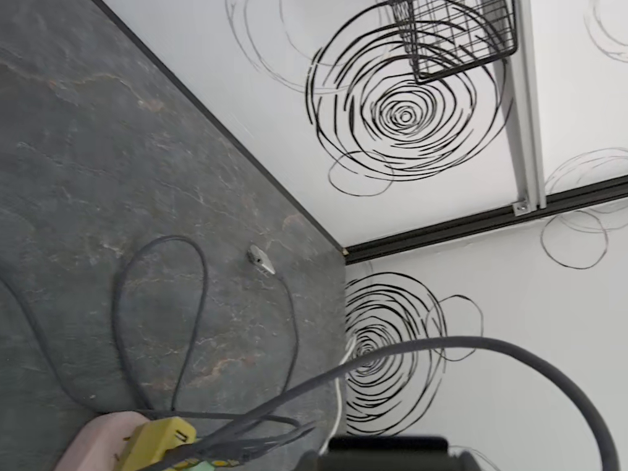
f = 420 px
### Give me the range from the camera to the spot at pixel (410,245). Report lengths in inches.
Close to 34.8in.

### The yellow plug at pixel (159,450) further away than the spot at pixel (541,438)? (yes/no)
no

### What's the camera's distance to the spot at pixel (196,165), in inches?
Its depth is about 21.7in.

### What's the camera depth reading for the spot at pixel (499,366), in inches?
It's about 27.8in away.

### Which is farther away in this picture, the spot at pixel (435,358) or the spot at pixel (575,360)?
The spot at pixel (435,358) is the farther one.

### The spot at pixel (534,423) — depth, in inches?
It's 25.1in away.

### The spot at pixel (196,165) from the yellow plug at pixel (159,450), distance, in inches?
roughly 12.6in

